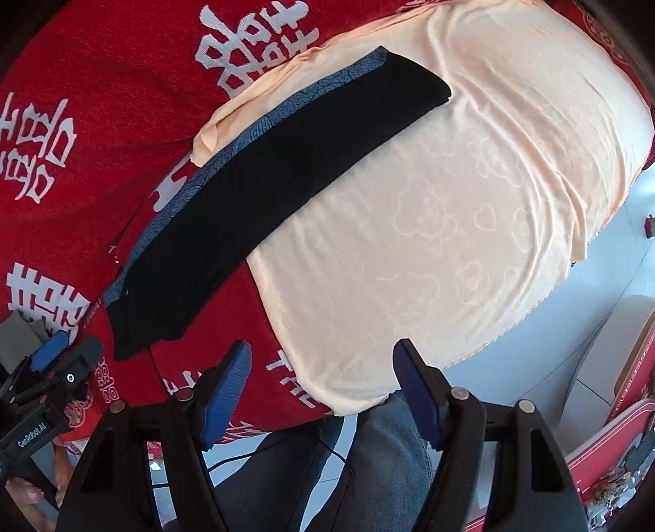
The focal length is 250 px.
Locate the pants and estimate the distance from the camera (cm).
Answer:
(278, 180), 29.0 cm

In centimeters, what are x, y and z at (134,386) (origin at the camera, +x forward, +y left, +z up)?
(46.3, 47.1, -27.1)

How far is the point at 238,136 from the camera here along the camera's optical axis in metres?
0.307

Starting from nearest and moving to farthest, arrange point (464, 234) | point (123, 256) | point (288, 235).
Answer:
1. point (464, 234)
2. point (288, 235)
3. point (123, 256)

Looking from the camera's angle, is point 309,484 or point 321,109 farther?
point 309,484

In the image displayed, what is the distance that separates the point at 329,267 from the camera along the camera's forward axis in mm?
287

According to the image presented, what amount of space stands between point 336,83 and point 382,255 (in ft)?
0.800

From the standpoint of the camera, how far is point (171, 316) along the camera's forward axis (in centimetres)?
36.2

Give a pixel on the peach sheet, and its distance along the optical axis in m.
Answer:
(470, 204), 0.240 m

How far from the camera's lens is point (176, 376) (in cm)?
39.1

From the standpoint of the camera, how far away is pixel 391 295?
271 mm

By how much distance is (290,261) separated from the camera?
30.0cm

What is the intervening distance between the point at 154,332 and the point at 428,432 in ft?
1.557

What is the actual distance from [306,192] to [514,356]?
869 mm

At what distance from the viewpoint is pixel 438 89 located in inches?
8.65

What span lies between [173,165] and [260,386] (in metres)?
0.411

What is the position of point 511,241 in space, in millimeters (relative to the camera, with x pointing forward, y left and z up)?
(231, -222, 44)

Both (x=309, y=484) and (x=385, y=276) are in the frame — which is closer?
(x=385, y=276)

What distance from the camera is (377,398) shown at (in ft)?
1.073
